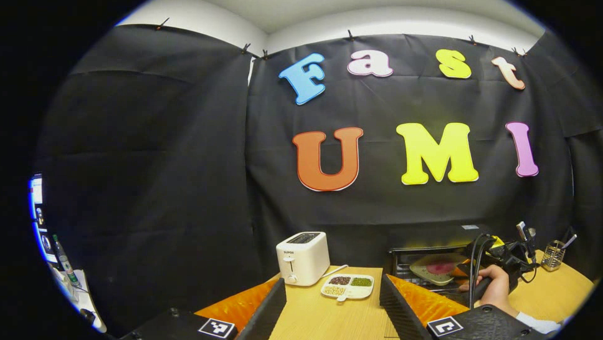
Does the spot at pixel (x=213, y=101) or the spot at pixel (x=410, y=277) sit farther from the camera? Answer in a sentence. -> Between the spot at pixel (x=213, y=101) and the spot at pixel (x=410, y=277), the one lying at greater depth is the spot at pixel (x=213, y=101).
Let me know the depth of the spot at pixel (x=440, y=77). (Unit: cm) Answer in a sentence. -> Looking through the camera, the spot at pixel (x=440, y=77) is about 67.9 cm away.
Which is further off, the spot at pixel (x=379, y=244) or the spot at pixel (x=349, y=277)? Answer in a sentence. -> Of the spot at pixel (x=379, y=244) and the spot at pixel (x=349, y=277), the one sitting further away is the spot at pixel (x=379, y=244).
